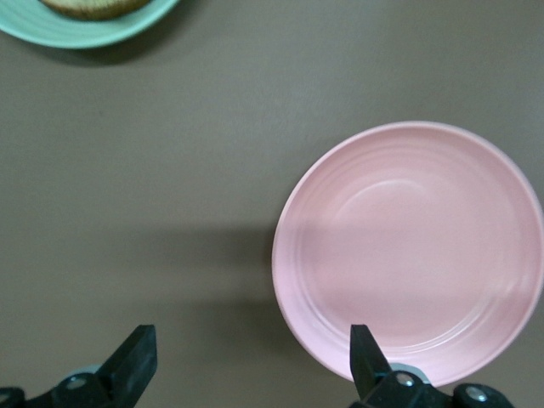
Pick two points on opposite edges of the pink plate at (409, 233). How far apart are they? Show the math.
Physical size ~ 18.8 cm
Edge pixels: (408, 122), (408, 364)
Size in pixels = 364 - 122 = 242 px
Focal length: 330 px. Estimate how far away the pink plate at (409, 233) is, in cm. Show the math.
Depth = focal length * physical size / size in pixels = 330 * 18.8 / 242 = 25.6 cm
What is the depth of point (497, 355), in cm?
24.5
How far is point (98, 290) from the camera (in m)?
0.263
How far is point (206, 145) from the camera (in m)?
0.251
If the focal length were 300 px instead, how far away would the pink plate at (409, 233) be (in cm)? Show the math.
Depth = focal length * physical size / size in pixels = 300 * 18.8 / 242 = 23.3 cm
